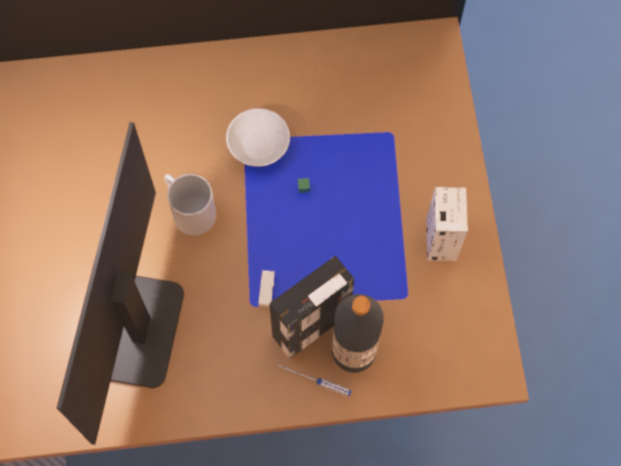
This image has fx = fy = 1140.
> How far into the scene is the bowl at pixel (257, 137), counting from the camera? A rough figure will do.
2.4 m
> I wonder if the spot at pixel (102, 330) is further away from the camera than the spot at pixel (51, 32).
no
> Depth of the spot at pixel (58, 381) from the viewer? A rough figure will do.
2.2 m
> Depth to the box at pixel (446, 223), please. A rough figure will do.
2.2 m
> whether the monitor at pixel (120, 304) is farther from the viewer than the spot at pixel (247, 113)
no
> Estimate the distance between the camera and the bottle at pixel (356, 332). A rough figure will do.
2.0 m
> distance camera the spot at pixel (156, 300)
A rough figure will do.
2.3 m
